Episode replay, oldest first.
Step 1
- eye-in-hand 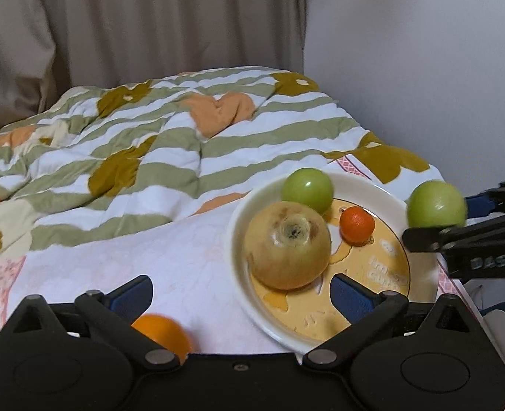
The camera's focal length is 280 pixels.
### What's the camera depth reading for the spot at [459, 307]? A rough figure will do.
about 7cm

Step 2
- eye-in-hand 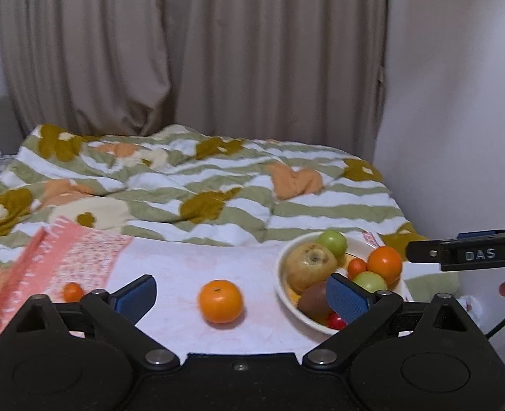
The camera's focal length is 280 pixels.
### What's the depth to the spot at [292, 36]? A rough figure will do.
about 119cm

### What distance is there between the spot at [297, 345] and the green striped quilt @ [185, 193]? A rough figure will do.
about 69cm

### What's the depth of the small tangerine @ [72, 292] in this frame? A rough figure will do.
about 31cm

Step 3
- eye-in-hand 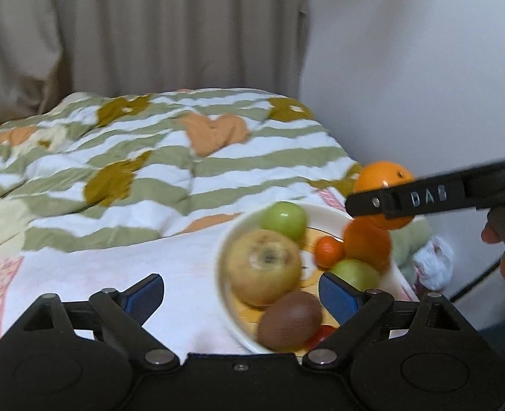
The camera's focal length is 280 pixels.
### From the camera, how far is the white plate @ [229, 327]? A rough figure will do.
about 21cm

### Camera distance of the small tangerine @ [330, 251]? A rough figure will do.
about 28cm

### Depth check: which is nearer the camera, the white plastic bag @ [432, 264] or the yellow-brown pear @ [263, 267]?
the yellow-brown pear

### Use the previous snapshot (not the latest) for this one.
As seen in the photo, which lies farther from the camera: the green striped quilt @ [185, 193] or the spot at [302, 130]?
the spot at [302, 130]

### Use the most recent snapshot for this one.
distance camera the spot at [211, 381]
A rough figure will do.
about 5cm

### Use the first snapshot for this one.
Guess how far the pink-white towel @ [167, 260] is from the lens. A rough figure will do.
about 25cm

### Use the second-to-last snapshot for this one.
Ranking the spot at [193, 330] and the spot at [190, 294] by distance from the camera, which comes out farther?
the spot at [190, 294]

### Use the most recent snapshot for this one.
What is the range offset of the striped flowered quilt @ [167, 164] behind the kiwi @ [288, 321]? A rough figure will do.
about 46cm

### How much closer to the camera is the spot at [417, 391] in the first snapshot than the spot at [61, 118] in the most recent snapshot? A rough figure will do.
80cm

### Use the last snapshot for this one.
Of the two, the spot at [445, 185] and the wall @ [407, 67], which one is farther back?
the wall @ [407, 67]

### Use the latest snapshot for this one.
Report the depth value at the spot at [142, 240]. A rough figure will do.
about 49cm

